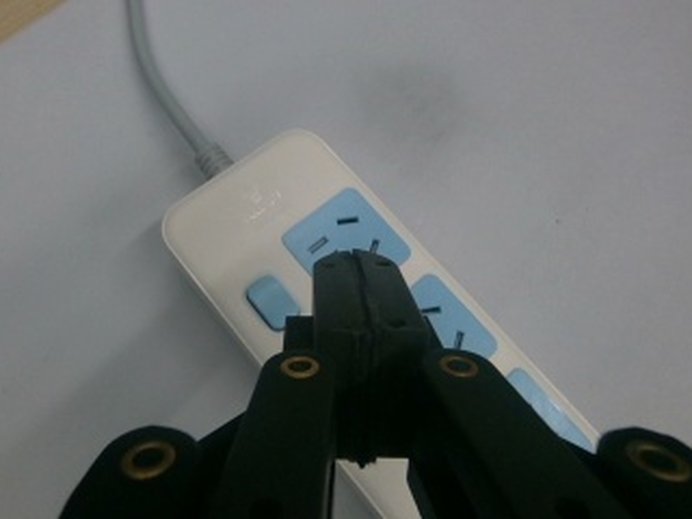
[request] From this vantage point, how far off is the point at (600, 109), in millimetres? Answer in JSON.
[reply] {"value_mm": 240}
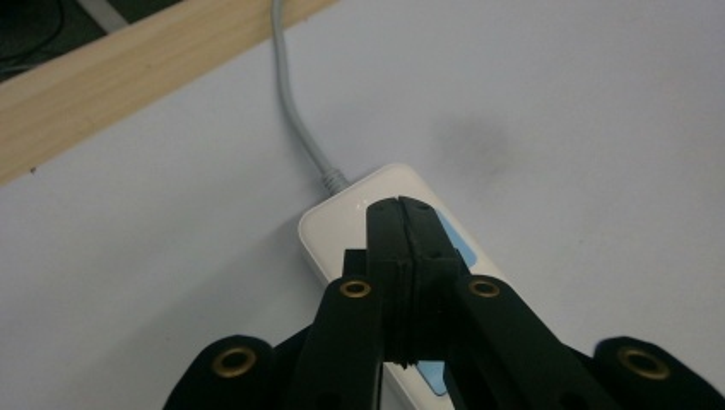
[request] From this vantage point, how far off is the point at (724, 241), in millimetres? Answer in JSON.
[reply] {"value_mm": 230}
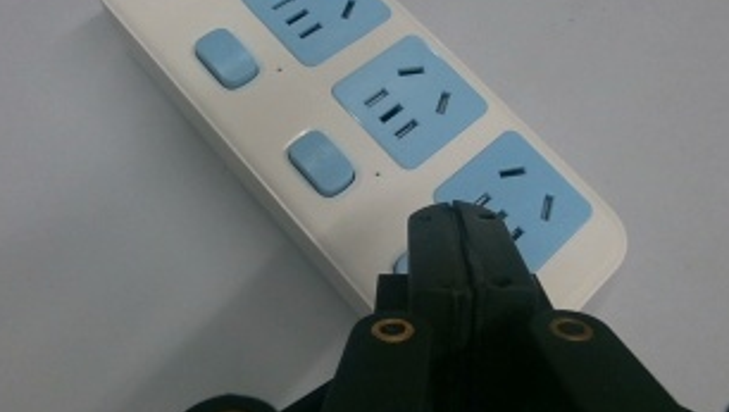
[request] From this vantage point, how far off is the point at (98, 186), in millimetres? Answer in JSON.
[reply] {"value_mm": 166}
